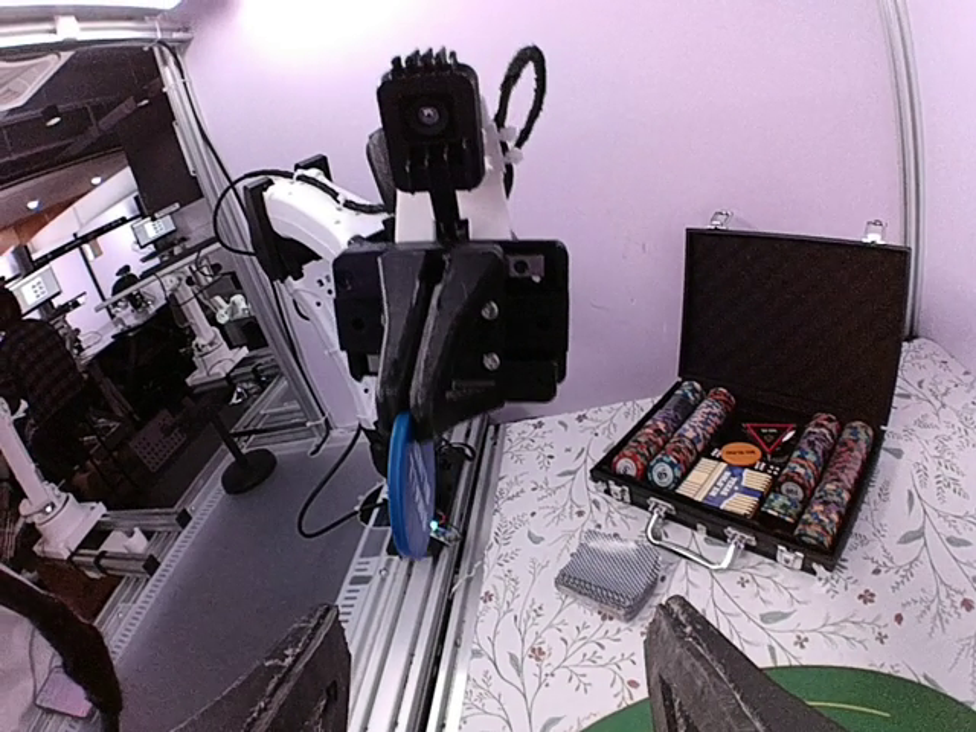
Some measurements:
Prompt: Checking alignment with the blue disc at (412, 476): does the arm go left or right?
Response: Left

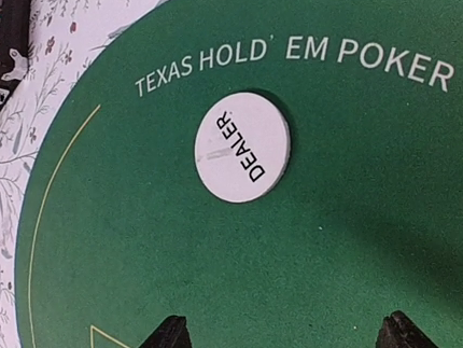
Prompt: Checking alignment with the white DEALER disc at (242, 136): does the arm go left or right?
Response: Left

